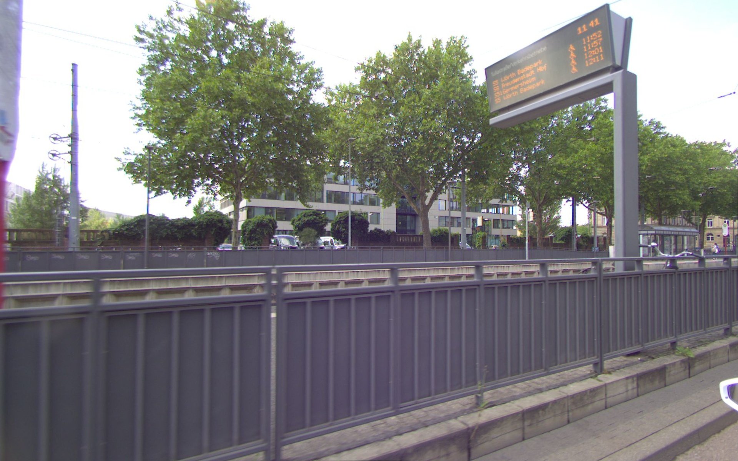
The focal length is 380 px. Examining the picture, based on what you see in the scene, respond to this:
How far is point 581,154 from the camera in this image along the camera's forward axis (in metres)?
37.2

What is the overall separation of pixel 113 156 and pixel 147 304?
15.1 meters

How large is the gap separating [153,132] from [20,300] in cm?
1356

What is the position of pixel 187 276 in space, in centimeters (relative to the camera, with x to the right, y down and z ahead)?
(-553, 125, 1137)

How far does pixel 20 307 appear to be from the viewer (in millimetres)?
8812

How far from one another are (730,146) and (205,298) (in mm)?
80182

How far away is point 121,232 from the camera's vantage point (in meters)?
29.5

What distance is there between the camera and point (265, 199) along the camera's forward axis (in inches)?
2715

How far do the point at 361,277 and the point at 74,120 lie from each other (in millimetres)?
18828

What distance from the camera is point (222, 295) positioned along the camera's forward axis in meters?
11.0

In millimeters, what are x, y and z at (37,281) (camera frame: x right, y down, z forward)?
(-8512, 1187, 9625)

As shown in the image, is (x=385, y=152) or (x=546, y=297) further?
(x=385, y=152)

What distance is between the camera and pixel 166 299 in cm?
1032

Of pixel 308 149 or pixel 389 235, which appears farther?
pixel 389 235

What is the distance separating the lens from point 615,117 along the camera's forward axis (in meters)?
3.82

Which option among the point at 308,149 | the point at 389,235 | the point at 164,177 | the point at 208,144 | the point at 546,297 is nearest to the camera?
the point at 546,297

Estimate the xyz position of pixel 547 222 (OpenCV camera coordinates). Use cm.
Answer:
(3402, -198, 7339)

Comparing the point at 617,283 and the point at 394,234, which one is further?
the point at 394,234

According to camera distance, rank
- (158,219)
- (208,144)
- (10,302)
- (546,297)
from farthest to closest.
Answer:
(158,219), (208,144), (10,302), (546,297)

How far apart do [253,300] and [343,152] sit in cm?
2105

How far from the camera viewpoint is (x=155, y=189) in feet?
73.0

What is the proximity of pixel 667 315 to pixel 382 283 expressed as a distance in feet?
36.1

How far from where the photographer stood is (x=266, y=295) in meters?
11.6
